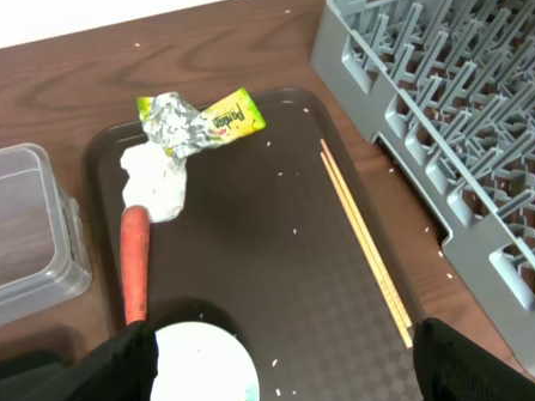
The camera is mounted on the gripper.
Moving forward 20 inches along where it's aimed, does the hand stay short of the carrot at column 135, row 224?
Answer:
Nope.
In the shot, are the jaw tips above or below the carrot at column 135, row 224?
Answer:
Below.
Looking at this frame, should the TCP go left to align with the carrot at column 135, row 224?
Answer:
Yep.
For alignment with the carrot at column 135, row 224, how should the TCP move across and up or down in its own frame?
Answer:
Left 6.1 inches / down 4.9 inches.
